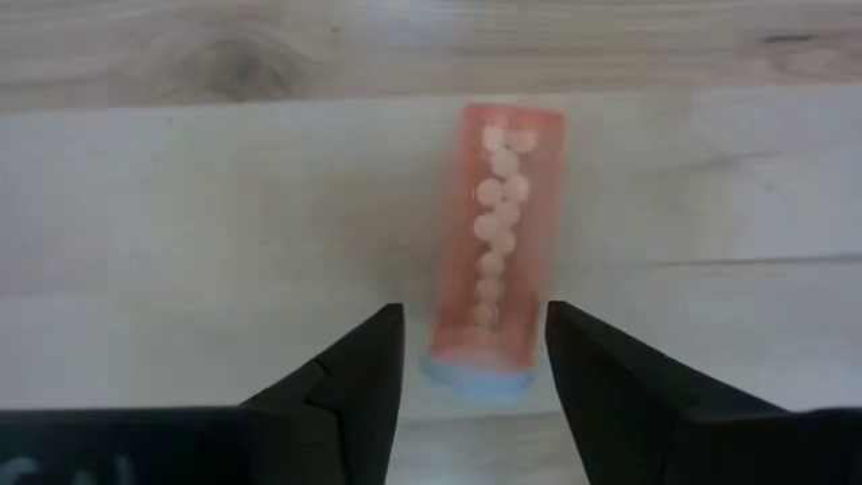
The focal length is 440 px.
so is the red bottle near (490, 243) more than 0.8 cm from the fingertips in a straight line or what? yes
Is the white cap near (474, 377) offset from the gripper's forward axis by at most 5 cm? yes
